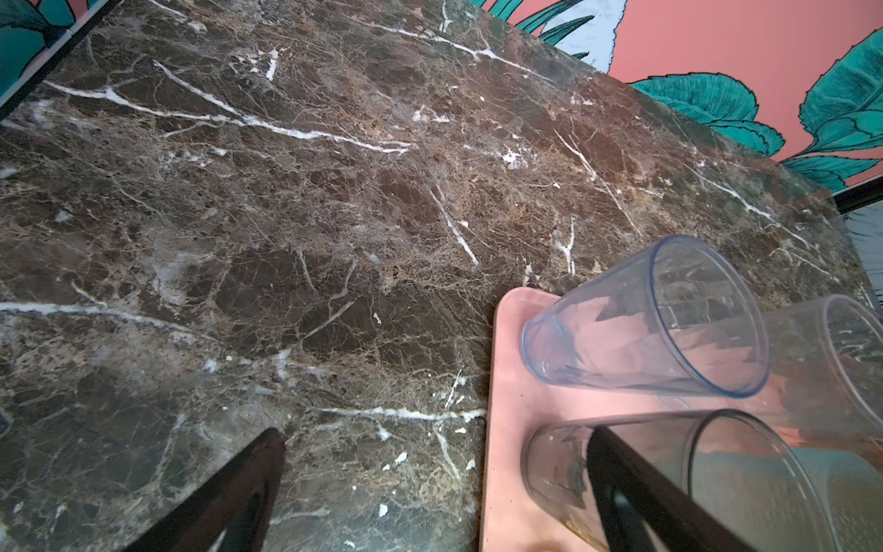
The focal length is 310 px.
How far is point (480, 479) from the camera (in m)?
0.236
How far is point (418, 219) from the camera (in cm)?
29.7
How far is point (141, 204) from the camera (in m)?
0.228
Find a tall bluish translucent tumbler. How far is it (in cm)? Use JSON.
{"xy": [657, 328], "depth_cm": 15.1}
